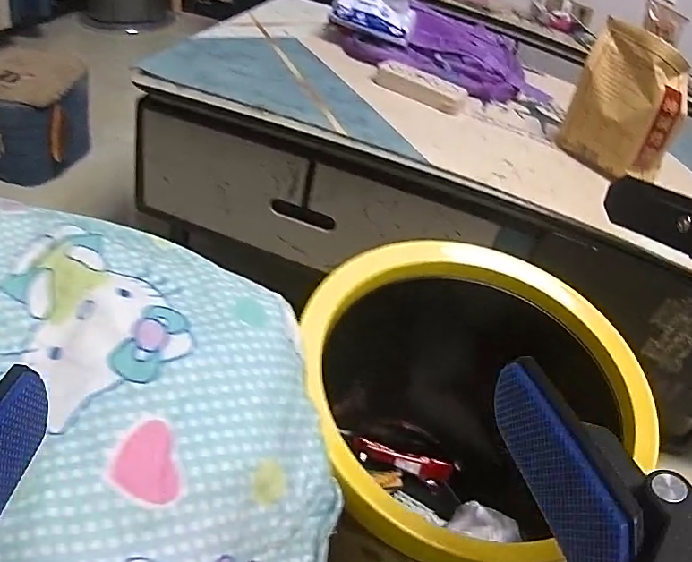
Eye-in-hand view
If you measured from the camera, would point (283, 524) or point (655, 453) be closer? point (283, 524)
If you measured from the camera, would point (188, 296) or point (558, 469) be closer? point (558, 469)
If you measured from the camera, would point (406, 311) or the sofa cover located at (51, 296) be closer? the sofa cover located at (51, 296)
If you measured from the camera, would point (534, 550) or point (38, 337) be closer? point (38, 337)
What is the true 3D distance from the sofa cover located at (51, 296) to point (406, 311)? roughly 29.0 cm
